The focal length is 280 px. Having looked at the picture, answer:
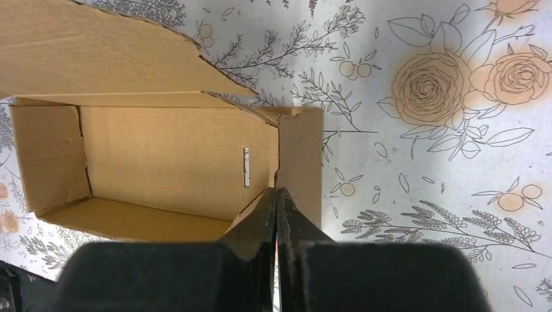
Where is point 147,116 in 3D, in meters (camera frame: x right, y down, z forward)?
(-0.108, -0.036, 0.231)

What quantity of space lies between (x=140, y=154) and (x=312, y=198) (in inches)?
6.13

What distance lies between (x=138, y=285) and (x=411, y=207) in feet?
0.574

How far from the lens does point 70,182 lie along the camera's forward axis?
0.837ft

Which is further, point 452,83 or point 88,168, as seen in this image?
point 88,168

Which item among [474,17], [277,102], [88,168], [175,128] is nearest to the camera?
[474,17]

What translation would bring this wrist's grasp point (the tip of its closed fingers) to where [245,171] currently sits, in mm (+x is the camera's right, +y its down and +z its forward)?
(-24, -9, 59)

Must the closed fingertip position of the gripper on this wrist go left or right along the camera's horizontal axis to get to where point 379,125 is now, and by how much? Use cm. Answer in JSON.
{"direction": "right", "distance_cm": 6.3}

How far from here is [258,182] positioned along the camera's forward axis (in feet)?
0.677

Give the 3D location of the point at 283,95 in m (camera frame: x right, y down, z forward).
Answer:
(0.003, -0.043, 0.191)

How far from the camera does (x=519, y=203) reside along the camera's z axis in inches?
6.07

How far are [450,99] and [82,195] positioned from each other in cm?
31.2

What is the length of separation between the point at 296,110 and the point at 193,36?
0.317ft

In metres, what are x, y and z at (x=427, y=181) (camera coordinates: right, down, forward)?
(0.090, 0.013, 0.169)

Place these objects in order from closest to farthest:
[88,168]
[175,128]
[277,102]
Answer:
[277,102] → [175,128] → [88,168]

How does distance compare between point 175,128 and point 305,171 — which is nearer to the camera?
point 305,171

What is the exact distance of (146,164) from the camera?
241 mm

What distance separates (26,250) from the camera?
33.9 cm

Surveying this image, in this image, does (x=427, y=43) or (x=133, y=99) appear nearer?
(x=427, y=43)

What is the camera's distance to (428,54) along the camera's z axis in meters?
0.157

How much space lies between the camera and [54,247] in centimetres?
31.7

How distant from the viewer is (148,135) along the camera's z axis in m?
0.235

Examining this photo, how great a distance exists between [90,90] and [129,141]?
0.245ft

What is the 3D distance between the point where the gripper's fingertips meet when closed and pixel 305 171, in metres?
0.026

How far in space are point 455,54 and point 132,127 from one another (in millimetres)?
240

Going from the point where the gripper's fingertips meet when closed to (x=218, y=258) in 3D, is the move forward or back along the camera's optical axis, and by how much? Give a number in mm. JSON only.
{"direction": "back", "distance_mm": 117}

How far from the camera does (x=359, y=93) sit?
0.569 feet
